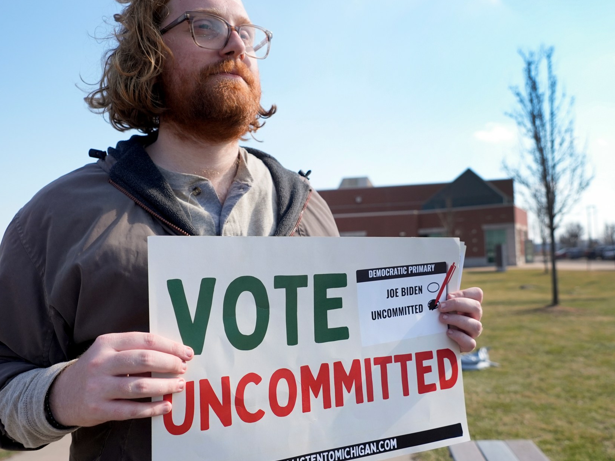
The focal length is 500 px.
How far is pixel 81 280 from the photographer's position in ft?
4.07

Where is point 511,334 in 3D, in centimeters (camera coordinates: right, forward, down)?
(388, 969, 199)

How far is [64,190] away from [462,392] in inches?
55.6

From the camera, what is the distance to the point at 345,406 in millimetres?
1463

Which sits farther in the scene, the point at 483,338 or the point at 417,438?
the point at 483,338

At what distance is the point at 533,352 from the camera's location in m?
8.03

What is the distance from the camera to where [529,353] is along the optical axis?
792cm

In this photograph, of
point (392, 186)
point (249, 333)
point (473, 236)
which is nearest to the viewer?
point (249, 333)

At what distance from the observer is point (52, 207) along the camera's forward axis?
134cm

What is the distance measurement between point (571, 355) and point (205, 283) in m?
8.00

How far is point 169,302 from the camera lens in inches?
49.2

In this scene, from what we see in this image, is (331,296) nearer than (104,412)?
No

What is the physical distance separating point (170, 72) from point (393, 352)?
1174mm

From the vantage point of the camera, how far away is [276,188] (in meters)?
1.76

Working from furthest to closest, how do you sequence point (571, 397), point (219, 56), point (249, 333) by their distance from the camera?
point (571, 397)
point (219, 56)
point (249, 333)

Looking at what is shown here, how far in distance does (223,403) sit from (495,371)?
6324mm

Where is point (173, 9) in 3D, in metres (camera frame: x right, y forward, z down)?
(-0.46, 1.68, -0.75)

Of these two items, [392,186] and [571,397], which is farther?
[392,186]

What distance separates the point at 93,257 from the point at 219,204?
1.58 ft

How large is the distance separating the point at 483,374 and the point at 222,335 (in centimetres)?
611

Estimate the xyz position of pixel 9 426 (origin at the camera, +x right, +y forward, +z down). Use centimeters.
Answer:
(-72, 115, 47)

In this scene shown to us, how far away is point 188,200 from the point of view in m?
1.55

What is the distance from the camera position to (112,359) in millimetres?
1075
